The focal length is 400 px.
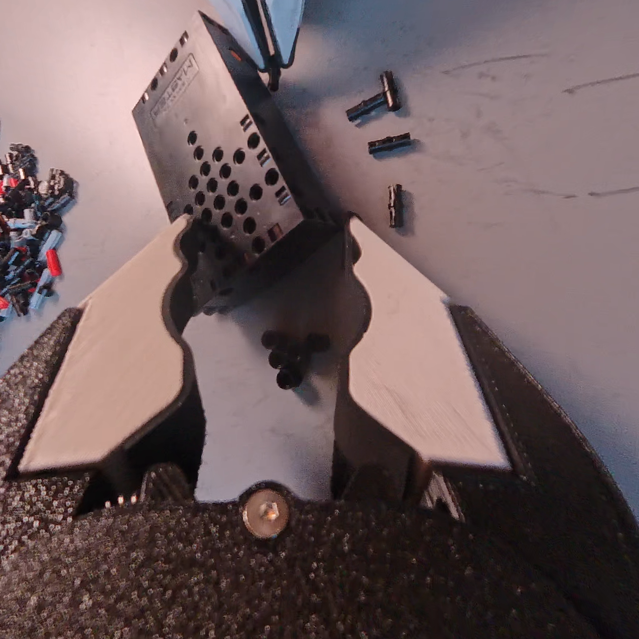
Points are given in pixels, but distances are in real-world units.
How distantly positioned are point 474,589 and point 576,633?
0.010 m

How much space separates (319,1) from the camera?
6.41 inches

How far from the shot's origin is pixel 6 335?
0.213m

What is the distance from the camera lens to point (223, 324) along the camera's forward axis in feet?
0.559

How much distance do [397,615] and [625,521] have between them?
0.123ft

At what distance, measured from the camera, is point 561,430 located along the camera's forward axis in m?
0.075

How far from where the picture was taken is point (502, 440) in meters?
0.073

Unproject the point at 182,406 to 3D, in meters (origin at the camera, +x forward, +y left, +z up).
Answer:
(0.071, 0.025, -0.015)

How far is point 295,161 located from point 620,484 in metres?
0.139

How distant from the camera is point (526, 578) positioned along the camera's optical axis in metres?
0.055

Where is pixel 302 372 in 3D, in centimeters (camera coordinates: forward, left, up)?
(15.9, 0.8, -1.9)

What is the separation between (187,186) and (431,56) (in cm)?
10.9

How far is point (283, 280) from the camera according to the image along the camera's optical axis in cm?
16.3

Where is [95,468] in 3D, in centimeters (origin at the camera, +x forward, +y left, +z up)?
(6.2, 3.5, -2.2)

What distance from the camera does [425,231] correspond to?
147mm

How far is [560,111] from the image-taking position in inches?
5.30
